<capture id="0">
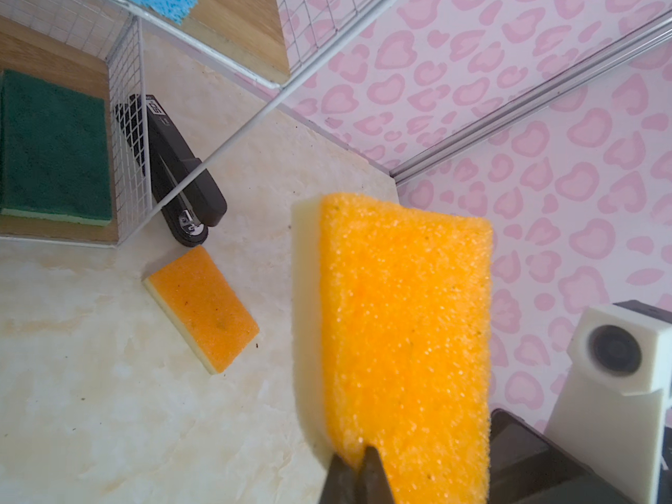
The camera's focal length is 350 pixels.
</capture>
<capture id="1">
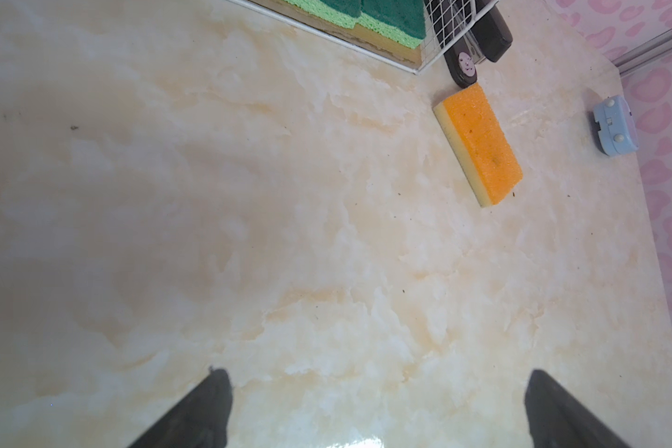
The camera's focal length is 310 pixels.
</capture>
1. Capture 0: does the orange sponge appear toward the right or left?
Left.
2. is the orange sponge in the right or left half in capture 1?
Right.
